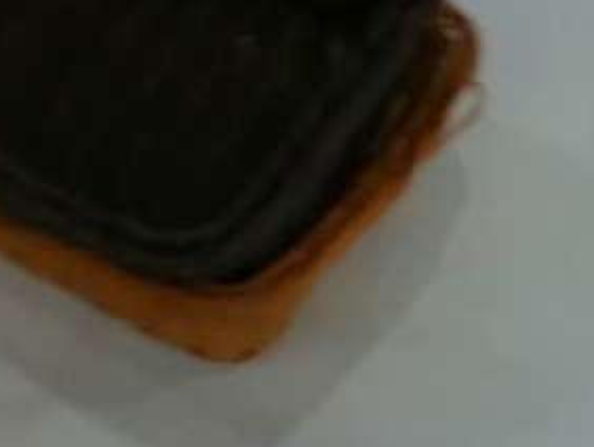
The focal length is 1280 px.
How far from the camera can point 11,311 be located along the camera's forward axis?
58.0 cm

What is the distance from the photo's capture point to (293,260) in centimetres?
48.5

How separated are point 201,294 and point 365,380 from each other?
12.3 centimetres

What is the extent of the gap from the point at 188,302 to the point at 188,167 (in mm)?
102

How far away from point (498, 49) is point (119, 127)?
0.220 m

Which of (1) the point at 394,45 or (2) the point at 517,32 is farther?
(2) the point at 517,32

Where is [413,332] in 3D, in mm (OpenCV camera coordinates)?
(52, 49, 570)

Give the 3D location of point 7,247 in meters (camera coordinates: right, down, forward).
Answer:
(-0.123, 0.011, 0.554)

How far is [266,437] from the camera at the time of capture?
539 millimetres

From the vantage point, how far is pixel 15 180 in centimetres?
45.9

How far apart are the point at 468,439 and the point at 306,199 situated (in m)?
0.145

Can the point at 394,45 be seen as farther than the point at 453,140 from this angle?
No

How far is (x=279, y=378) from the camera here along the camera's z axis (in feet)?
1.825

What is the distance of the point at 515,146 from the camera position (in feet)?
2.085

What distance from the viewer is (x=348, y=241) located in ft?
1.667

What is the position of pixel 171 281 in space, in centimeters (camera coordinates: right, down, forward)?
(-4.2, 2.0, 43.5)

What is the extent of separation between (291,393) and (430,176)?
0.139 m

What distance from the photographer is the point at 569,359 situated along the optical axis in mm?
560

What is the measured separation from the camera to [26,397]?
0.553m

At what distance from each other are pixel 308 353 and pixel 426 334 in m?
0.054
